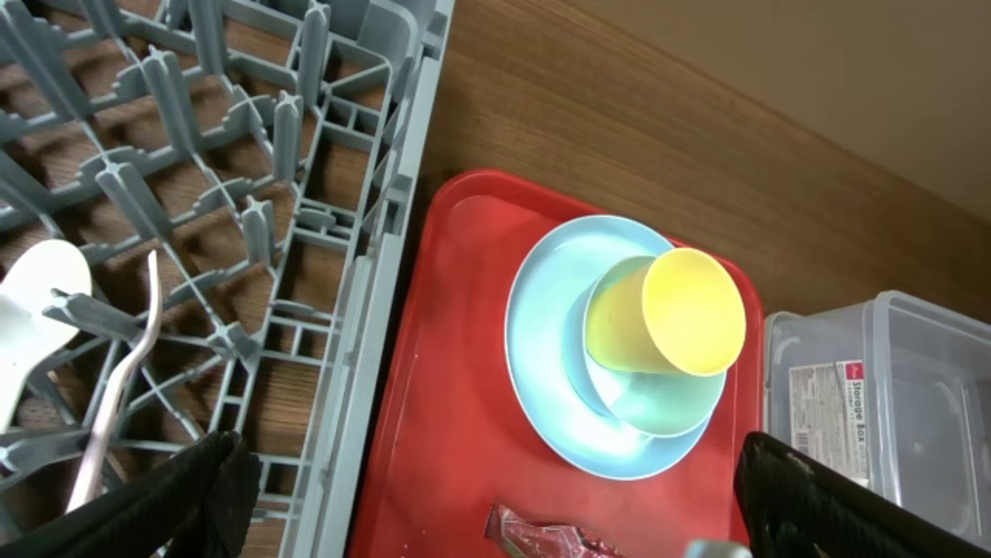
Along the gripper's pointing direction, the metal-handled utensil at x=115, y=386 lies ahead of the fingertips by 106mm.
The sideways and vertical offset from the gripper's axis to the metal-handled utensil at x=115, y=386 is 169mm to the left and 68mm down.
